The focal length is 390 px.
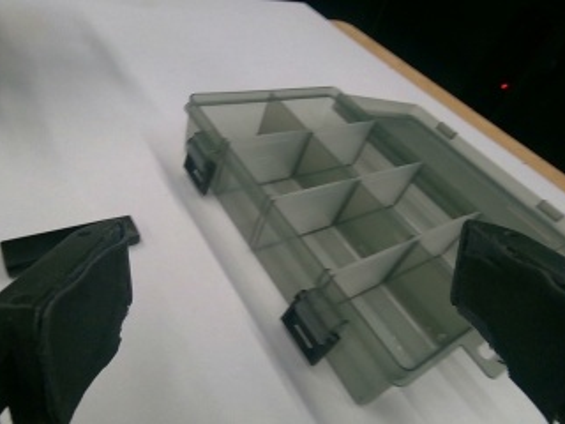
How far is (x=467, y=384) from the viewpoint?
202 mm

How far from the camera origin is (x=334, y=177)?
24.3 centimetres

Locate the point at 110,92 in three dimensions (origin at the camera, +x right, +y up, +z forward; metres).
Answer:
(-0.134, 0.093, 0.290)

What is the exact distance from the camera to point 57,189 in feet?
0.687

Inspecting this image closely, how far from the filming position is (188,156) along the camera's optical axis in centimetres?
23.8

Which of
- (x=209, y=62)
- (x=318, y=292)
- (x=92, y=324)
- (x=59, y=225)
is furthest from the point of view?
(x=209, y=62)

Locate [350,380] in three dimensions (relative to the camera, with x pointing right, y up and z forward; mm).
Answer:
(30, -75, 173)

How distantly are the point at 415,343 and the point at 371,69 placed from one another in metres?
0.376

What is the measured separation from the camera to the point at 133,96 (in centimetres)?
29.6

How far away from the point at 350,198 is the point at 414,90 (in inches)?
11.91

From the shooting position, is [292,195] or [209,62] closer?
[292,195]

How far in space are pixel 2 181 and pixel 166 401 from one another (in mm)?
151

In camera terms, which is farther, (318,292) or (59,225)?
(59,225)

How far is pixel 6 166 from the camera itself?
0.209m

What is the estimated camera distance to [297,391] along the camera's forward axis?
0.564ft

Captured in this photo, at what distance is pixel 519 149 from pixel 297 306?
0.443 metres

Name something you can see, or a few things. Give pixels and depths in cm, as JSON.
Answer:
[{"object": "stick", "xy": [32, 248], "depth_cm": 17.0}, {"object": "box", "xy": [354, 219], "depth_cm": 23.8}]

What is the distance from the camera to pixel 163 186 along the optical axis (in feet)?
0.774
